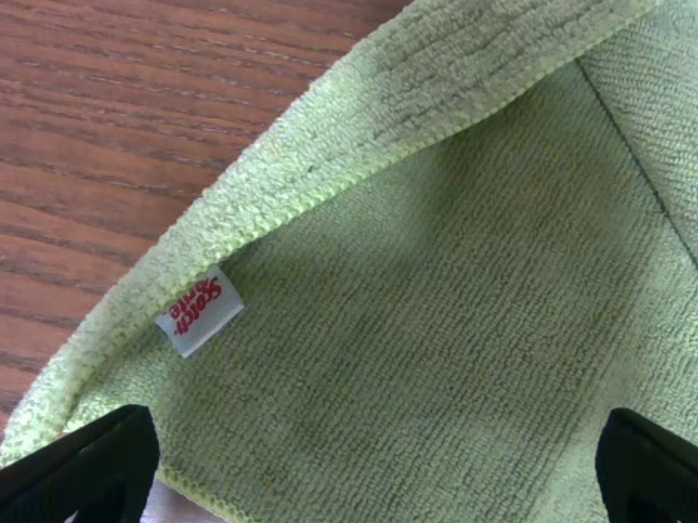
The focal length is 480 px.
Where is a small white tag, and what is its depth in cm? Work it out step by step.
Location: (210, 305)
Opposite edges: (171, 339), (231, 286)
Apparent size = √((231 − 171)² + (339 − 286)²) = 80 px
Physical size ≈ 2.0 cm
Depth = focal length × physical size ÷ apparent size = 480 × 2.0 ÷ 80 = 12.0 cm
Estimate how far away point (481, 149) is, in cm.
14.0
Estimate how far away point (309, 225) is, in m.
0.133
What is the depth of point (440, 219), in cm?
13.6
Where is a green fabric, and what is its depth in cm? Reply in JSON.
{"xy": [569, 263], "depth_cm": 13.8}
